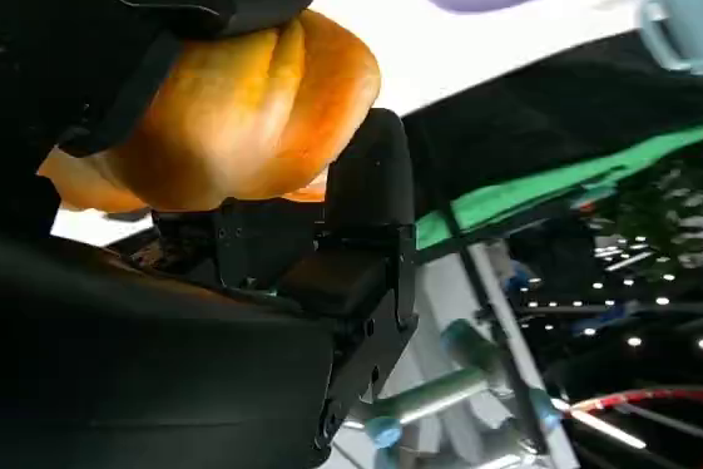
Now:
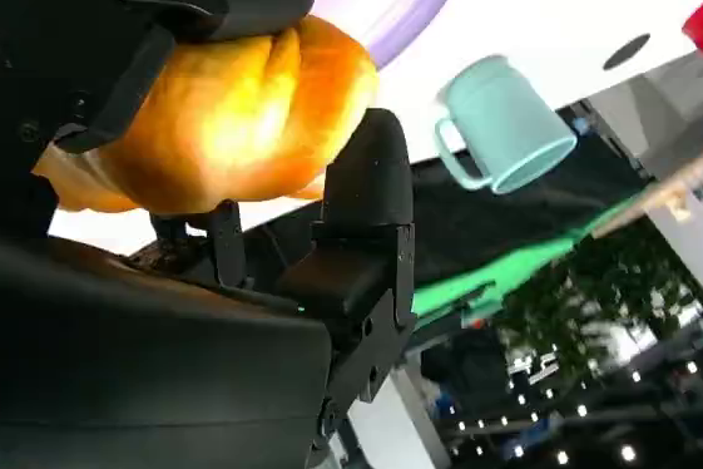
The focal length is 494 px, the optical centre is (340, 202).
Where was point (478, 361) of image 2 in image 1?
[566, 245]
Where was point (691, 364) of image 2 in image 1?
out of view
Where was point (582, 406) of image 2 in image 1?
[662, 297]
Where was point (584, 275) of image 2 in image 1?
[695, 166]
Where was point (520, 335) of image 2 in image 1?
[613, 223]
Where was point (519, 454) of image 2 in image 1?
[590, 334]
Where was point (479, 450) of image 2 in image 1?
[548, 327]
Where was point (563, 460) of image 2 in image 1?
[634, 344]
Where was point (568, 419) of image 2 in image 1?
[646, 307]
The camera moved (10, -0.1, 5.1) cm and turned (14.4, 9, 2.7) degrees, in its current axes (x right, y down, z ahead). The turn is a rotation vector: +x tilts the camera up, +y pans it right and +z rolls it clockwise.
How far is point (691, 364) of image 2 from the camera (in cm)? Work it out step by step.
In image 1: out of view, so can't triangulate
Estimated depth ~ 416.6 cm
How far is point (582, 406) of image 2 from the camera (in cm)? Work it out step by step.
In image 1: (662, 297)
Lens distortion: small
Corrected for the turn = (662, 297) rotated by (-14.4, -9, -2.7) degrees = (587, 406)
Parallax in x = 587 - 582 = 5 px, too small to triangulate
Estimated depth ~ 437.9 cm
